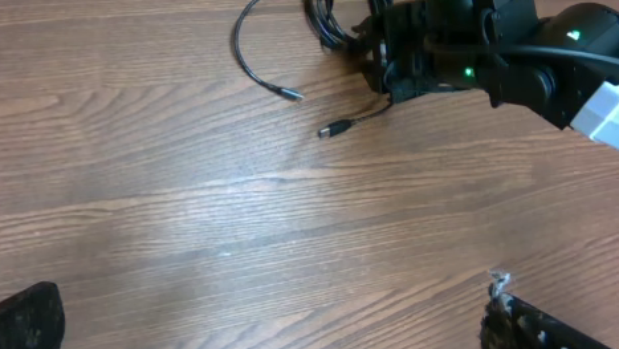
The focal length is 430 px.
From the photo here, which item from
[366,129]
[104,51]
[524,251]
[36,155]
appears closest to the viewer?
[36,155]

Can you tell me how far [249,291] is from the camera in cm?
48.4

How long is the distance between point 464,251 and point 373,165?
16.4 centimetres

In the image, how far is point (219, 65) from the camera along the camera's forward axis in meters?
0.513

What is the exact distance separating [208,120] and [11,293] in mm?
271

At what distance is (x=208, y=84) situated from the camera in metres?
0.505

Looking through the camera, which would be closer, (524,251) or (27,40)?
(27,40)

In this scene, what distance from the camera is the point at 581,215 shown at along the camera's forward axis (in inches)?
25.23

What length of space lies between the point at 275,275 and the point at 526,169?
387 mm

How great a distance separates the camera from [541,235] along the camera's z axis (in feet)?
2.017

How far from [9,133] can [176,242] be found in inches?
8.32

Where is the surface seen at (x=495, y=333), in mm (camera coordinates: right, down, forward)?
(39, 34, 96)

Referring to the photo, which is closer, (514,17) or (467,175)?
(514,17)

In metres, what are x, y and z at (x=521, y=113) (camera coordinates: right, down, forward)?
(0.304, -0.089, 0.638)

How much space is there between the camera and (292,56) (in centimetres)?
54.3

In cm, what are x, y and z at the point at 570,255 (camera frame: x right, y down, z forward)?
(36.0, 11.1, 62.4)

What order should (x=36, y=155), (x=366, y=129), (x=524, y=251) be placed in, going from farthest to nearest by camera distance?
(x=524, y=251) → (x=366, y=129) → (x=36, y=155)

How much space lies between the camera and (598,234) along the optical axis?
0.645 meters

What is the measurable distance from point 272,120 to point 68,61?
0.793ft

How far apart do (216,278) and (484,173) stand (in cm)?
38.1

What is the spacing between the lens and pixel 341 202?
533 mm

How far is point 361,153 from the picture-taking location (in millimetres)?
551

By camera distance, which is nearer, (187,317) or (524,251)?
(187,317)
